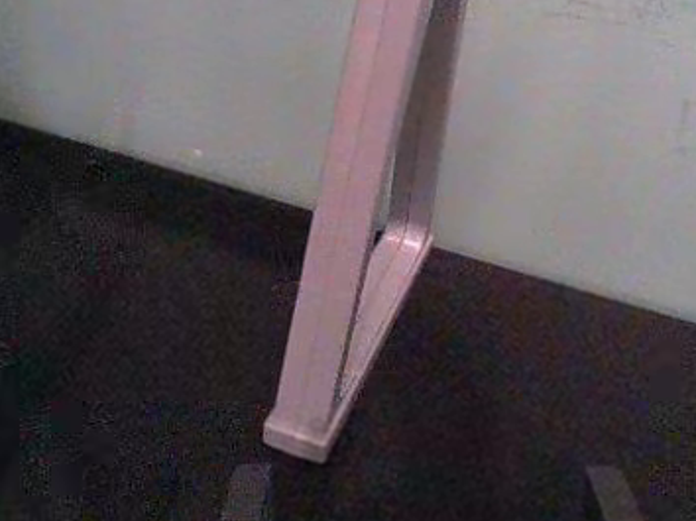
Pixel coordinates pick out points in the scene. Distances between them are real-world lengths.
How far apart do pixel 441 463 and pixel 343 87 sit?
152mm

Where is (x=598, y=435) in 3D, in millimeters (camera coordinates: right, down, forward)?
(108, 75, 328)

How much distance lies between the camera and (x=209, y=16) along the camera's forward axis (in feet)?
1.37

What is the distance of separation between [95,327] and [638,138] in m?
0.27

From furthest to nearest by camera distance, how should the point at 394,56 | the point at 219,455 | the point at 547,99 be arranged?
the point at 547,99, the point at 219,455, the point at 394,56

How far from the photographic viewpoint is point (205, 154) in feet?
1.51

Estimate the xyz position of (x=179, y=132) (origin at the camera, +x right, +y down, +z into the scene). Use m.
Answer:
(-0.098, -0.076, 0.460)

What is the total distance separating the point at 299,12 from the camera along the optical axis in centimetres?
40.0

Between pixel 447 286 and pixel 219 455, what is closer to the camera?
pixel 219 455

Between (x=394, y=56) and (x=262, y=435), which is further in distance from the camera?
(x=262, y=435)

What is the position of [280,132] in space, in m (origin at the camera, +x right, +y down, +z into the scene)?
(-0.038, -0.072, 0.439)

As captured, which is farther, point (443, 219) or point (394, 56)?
point (443, 219)

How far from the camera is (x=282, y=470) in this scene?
0.29 metres

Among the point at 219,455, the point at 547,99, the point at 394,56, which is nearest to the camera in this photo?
the point at 394,56

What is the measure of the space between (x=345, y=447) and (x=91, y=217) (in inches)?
7.69

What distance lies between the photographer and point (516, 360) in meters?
0.36

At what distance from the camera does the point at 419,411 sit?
328 millimetres

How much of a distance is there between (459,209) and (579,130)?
77mm

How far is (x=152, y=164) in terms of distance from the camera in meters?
0.47

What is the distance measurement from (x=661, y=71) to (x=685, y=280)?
0.371 feet

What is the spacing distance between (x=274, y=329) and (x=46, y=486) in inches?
4.66

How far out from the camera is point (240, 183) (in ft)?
1.52

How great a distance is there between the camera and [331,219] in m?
0.27
